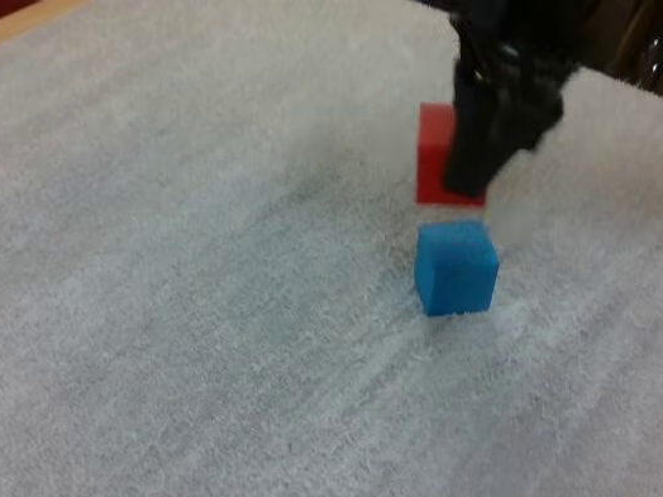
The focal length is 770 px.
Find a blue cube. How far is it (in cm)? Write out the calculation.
Pixel: (456, 256)
Endpoints: (453, 221), (461, 313)
Size in the image = √((461 - 453)² + (313 - 221)²) = 92 px
Real size ≈ 5.4 cm
Distance = focal length · real size / size in the image = 770 · 5.4 / 92 = 45.2 cm
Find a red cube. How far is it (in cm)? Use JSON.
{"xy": [437, 129], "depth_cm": 41.3}
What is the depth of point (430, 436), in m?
0.399
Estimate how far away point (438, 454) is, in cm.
39.3
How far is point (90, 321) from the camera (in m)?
0.433
